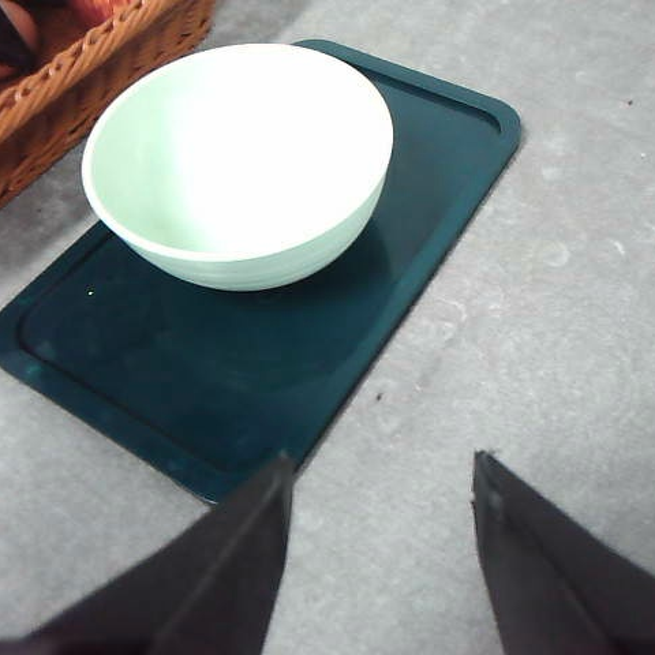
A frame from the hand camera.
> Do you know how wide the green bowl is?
about 12.6 cm
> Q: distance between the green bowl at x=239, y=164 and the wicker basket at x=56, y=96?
about 9.1 cm
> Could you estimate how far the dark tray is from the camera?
about 29.7 cm
